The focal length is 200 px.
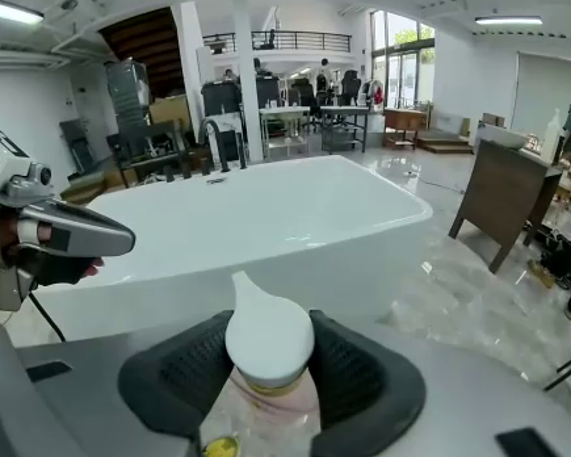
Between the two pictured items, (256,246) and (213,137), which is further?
(213,137)

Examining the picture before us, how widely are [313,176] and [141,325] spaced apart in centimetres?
102.1

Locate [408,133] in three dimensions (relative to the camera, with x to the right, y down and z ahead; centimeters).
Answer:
(254.6, -189.3, 345.3)

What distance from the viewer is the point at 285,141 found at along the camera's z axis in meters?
2.966

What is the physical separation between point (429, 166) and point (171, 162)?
3.932m

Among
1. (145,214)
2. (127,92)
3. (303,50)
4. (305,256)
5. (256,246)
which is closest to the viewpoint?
(305,256)

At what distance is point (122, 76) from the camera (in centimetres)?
194.8

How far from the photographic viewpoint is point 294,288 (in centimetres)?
54.4

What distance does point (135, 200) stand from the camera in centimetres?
86.5

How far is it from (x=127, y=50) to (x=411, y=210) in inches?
185.04

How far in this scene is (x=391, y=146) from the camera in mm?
3446

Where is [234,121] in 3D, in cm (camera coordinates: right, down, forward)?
(-64.8, -136.8, 227.8)

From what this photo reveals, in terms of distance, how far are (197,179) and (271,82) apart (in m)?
2.647

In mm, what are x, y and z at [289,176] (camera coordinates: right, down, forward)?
(23, -279, 1046)

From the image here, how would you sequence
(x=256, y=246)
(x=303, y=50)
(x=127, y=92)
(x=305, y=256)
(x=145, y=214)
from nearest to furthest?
(x=305, y=256)
(x=145, y=214)
(x=256, y=246)
(x=127, y=92)
(x=303, y=50)

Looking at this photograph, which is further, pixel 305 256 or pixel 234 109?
pixel 234 109

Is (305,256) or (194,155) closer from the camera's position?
(305,256)

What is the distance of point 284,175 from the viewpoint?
1037 mm

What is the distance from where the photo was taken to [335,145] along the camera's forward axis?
3267 millimetres

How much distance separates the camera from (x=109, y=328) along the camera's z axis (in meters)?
0.467

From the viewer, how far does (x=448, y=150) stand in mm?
3228

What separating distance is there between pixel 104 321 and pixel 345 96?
4.164 metres

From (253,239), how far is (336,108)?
8.824 ft
